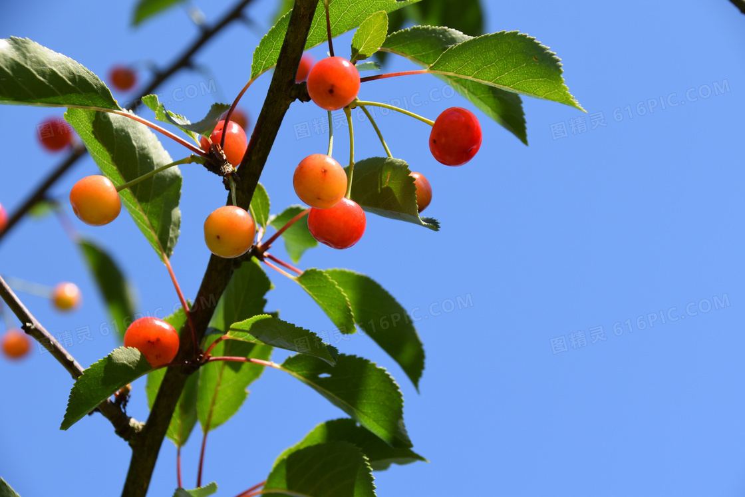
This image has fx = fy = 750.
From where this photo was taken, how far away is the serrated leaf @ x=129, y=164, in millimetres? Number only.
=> 206
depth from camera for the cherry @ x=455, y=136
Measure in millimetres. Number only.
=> 193
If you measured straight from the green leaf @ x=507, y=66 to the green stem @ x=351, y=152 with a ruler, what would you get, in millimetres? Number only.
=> 43
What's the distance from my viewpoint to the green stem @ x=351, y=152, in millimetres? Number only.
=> 185
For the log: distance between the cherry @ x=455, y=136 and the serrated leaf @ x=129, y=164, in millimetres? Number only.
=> 89
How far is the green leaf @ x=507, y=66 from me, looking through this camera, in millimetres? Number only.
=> 181
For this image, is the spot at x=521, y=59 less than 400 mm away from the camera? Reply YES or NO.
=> YES.
